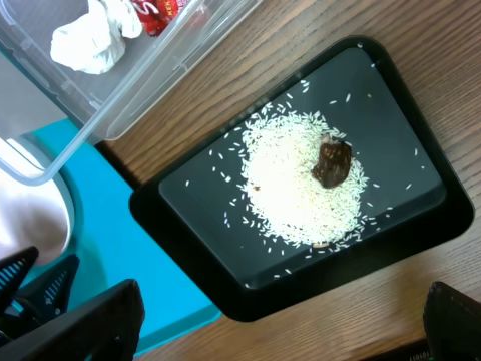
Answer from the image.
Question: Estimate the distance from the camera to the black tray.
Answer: I'd estimate 0.382m.

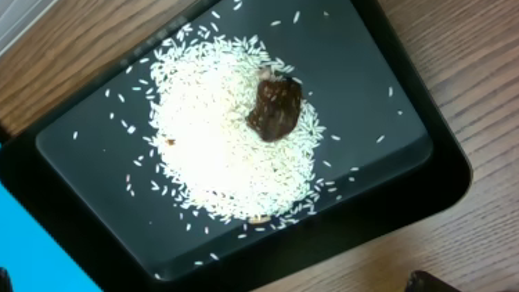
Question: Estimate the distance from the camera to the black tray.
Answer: I'd estimate 0.381m.

